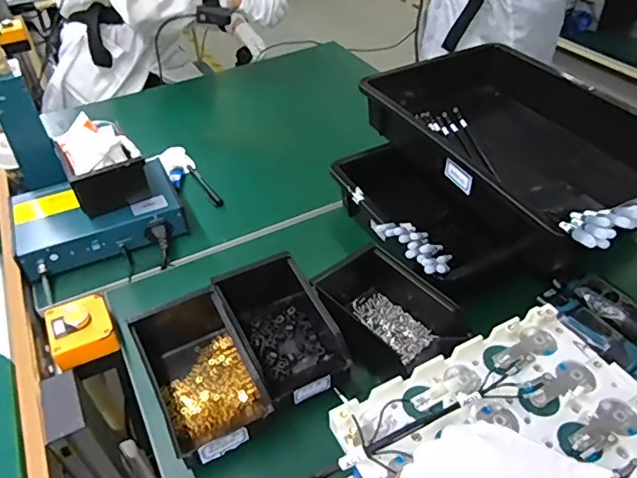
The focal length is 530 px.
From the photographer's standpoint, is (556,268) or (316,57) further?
(316,57)

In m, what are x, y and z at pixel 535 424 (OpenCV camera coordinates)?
(0.170, 0.145, 0.411)

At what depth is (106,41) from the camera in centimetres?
116.2

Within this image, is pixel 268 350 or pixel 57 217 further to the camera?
pixel 57 217

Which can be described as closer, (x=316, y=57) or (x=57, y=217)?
(x=57, y=217)

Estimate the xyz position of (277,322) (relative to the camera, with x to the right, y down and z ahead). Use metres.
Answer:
(-0.052, 0.105, 0.665)

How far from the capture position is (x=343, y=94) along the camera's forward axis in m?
1.066

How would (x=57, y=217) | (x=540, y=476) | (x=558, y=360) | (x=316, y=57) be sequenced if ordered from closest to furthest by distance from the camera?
1. (x=540, y=476)
2. (x=558, y=360)
3. (x=57, y=217)
4. (x=316, y=57)

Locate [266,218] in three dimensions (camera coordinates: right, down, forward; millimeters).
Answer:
(-83, -33, 840)

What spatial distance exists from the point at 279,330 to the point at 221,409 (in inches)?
4.79

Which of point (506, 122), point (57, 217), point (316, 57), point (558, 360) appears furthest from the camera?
point (316, 57)

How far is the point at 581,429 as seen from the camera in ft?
1.333

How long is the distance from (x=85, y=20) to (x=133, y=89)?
0.564 feet

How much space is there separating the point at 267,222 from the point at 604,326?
486mm

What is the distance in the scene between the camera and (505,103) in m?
0.901

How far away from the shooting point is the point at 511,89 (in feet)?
2.902

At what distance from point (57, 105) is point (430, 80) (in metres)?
0.859

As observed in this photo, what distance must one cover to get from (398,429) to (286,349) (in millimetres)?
251

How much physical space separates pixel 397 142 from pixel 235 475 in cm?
52.6

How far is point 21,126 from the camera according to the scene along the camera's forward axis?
0.811m

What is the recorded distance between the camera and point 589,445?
395 mm

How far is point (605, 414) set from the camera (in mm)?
414

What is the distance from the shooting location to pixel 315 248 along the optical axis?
0.778 m
